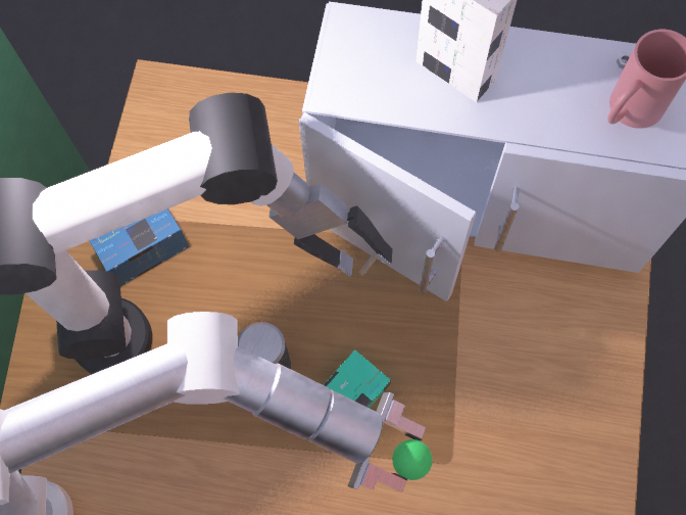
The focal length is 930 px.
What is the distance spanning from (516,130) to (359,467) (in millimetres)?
448

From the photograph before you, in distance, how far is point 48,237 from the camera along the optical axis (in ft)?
3.147

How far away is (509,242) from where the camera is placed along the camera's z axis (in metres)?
1.374

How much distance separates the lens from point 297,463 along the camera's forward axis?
1.308 meters

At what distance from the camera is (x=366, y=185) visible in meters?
1.184

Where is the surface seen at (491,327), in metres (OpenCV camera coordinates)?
(0.218, 0.103, 1.372)

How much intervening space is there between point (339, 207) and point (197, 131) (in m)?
0.207

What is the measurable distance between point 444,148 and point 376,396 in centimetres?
41.4

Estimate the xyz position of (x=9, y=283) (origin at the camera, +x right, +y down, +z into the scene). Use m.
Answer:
(-0.351, 0.027, 0.965)

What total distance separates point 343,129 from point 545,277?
0.391 meters

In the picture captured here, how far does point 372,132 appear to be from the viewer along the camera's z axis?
4.850 feet

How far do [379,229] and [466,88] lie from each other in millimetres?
252

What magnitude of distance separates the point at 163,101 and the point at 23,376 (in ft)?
1.614

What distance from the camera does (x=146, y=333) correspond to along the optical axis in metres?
1.340

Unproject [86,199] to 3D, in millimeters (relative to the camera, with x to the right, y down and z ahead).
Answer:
(-271, -61, 970)

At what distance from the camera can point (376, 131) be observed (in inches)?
58.22

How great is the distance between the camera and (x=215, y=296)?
1393 mm

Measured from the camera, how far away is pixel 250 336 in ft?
4.083
